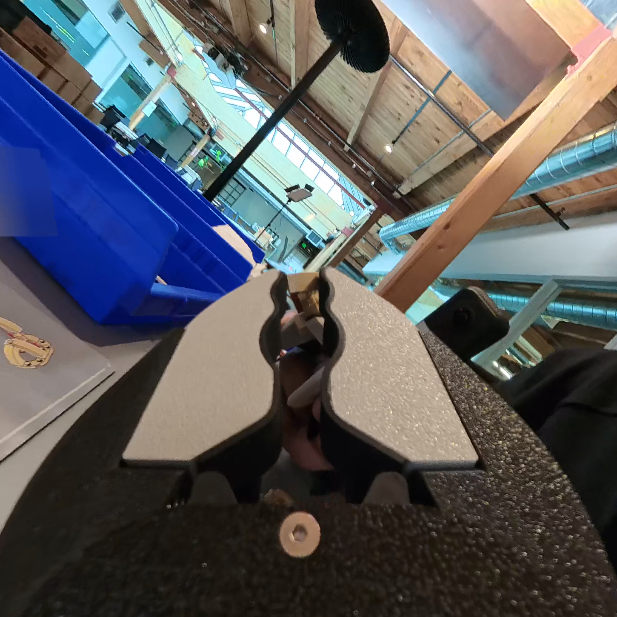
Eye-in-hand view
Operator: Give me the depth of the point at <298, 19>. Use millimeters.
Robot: 3905 mm
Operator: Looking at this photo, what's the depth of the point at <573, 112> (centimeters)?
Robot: 174.3 cm
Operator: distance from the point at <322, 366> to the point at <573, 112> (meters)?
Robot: 2.267 m
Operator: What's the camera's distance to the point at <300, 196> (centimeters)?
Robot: 400.9 cm
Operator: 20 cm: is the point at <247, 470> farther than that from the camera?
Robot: No
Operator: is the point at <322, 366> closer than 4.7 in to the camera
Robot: No
